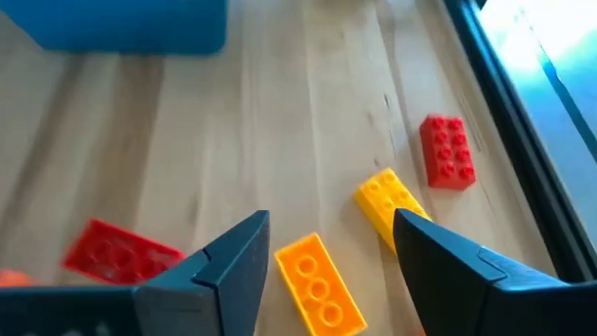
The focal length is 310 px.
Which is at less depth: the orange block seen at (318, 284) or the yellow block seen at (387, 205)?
the orange block
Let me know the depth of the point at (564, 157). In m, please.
approximately 1.408 m
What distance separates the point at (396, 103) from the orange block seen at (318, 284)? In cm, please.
approximately 19.4 cm
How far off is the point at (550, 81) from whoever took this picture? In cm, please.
approximately 165.2 cm
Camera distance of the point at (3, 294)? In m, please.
approximately 0.036 m
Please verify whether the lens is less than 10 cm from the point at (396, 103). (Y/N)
N
